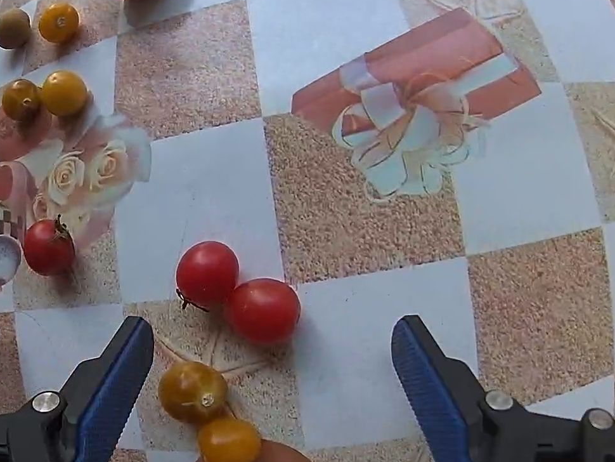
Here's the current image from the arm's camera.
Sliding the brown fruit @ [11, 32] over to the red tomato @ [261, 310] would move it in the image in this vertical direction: down.
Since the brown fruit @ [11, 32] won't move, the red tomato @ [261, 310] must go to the left in the image to meet it.
